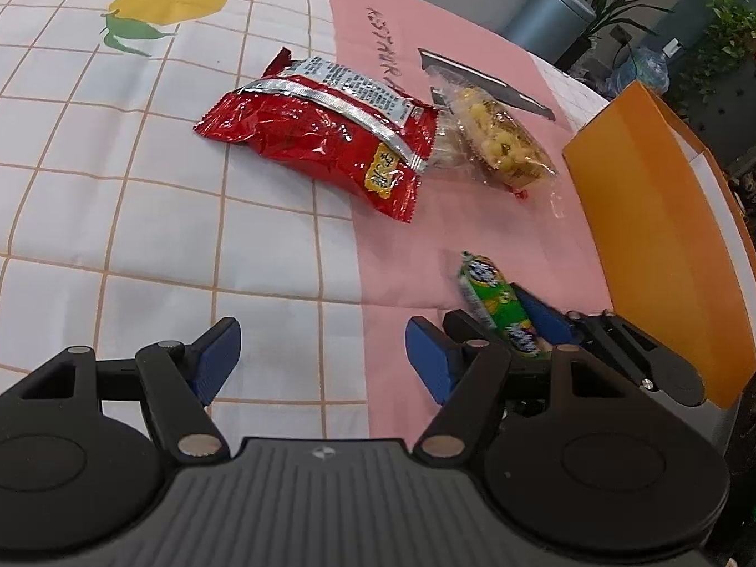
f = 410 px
Q: For the red snack bag at pixel column 341, row 127, the stationary target, which direction must the orange box at pixel column 680, row 263 be moved horizontally in the image?
A: Left
Q: If the red snack bag at pixel column 341, row 127 were slid to the orange box at pixel column 680, row 263, which way would it move in the image, down or up?
A: Down
